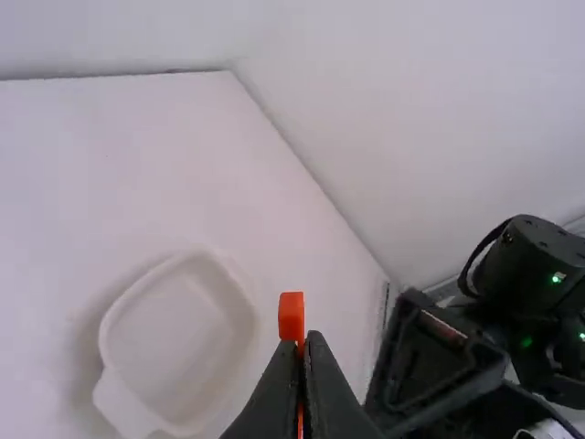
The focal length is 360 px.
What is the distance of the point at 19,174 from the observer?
0.348 meters

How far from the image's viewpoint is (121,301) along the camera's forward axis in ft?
1.099

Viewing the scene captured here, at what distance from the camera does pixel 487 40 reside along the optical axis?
0.731 metres

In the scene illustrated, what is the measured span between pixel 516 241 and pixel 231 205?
44.6 cm

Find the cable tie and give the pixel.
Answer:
(291, 315)

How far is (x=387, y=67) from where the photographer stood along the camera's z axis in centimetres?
79.9

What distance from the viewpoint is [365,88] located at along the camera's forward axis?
32.65 inches

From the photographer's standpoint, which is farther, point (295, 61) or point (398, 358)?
point (295, 61)

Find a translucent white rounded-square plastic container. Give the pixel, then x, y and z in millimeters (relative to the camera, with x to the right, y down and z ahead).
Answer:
(179, 348), at (-131, 137, 386)

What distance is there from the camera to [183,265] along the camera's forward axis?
0.431 m

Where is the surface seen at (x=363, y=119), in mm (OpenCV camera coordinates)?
(151, -249, 858)

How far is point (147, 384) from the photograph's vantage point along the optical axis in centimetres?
34.1

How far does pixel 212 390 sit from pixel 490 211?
0.760 m

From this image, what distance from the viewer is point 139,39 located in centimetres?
52.3

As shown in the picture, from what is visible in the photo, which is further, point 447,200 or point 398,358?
point 447,200

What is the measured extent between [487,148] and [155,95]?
705mm

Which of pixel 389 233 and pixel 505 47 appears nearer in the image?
pixel 505 47

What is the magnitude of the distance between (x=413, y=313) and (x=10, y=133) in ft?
1.383

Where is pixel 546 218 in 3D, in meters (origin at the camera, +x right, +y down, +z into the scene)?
(0.578, -0.012, 0.832)
